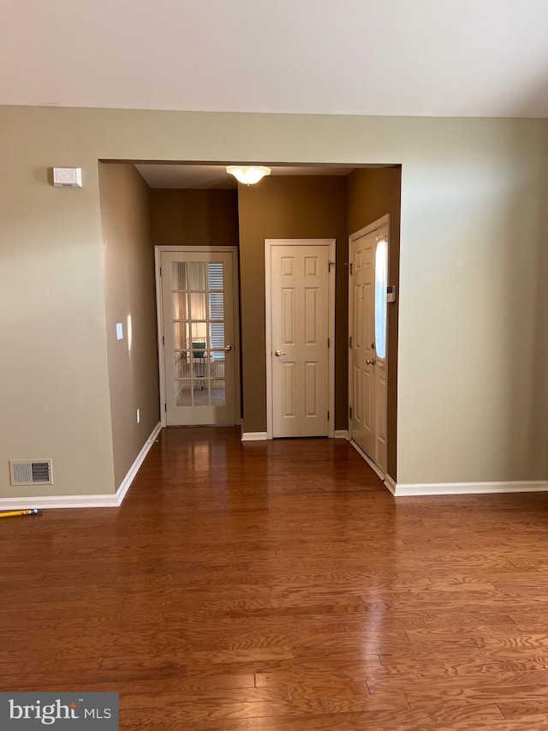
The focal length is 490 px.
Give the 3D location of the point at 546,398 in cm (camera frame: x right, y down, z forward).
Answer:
(199, 24, 355)

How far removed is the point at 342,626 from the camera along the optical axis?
2107mm

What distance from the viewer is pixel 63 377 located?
326 centimetres

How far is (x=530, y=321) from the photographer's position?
11.4ft

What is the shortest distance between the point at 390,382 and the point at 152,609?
2.25m

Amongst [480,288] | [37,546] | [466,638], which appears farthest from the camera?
[480,288]

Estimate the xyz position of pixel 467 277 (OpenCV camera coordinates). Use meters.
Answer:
(1.36, -0.62, 3.42)

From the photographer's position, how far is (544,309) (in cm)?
347

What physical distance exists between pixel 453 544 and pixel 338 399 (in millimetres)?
2418

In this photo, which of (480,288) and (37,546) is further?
(480,288)

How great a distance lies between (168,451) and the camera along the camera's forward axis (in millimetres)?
4750

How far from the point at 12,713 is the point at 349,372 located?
3931 millimetres

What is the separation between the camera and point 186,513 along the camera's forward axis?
10.8 ft

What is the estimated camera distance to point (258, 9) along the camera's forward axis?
2365mm

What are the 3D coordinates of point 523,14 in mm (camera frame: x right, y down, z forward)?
(1257, -1767, 2449)

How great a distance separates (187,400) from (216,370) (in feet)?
1.60

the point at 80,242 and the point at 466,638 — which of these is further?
the point at 80,242

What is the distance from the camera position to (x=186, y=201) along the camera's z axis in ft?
17.8

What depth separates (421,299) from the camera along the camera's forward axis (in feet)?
11.2

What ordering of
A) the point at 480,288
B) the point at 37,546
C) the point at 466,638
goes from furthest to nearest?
the point at 480,288
the point at 37,546
the point at 466,638

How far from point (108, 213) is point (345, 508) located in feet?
8.64

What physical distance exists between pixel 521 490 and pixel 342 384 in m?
1.99

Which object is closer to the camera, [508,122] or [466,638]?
[466,638]
